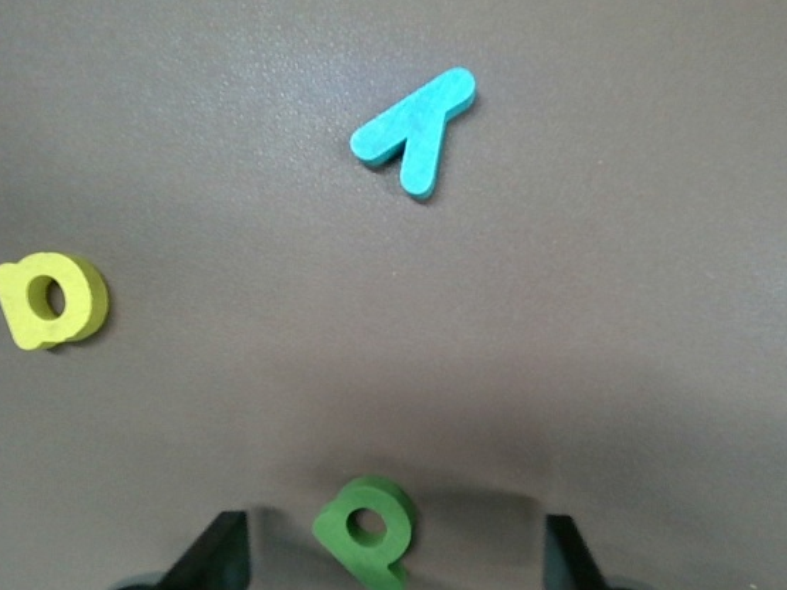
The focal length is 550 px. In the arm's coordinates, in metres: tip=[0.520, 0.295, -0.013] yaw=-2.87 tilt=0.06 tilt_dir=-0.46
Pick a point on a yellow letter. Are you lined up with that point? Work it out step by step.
Yellow letter: pixel (23, 282)
Going straight down, the gripper lands at: (401, 533)
Offset right in the picture ≈ -0.100 m
Offset up in the picture ≈ 0.076 m
Picture right, in the arm's axes = (cos(yaw), sin(yaw)) = (cos(-2.87), sin(-2.87)) = (-0.963, -0.268)
Picture up, in the arm's axes = (-sin(yaw), cos(yaw)) = (0.268, -0.963)
Move = offset right × picture right + offset up × picture up = -0.100 × (-0.963, -0.268) + 0.076 × (0.268, -0.963) = (0.117, -0.046) m
New position = tip + move = (0.520, 0.295) + (0.117, -0.046) = (0.637, 0.249) m
Distance to move = √(0.117² + (-0.046)²) = 0.126 m
Lined up (within 0.02 m)? 0.126 ≥ 0.02, so no
